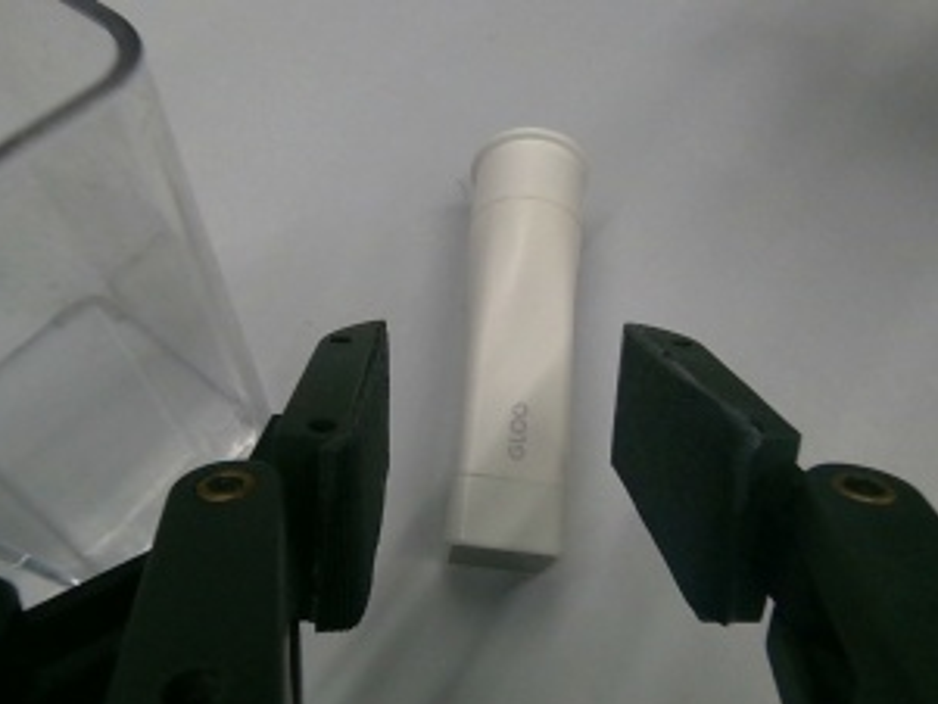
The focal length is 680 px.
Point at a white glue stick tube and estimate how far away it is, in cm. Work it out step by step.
Position in the image: (528, 169)
Opposite edges: (472, 345), (569, 351)
Span in pixels = sqrt((569 - 472)^2 + (351 - 345)^2) = 97 px
Physical span ≈ 1.8 cm
Depth = focal length * physical span / span in pixels = 680 * 1.8 / 97 = 12.6 cm
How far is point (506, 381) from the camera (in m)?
0.119
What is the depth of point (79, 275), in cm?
6.8
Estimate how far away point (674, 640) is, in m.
0.122
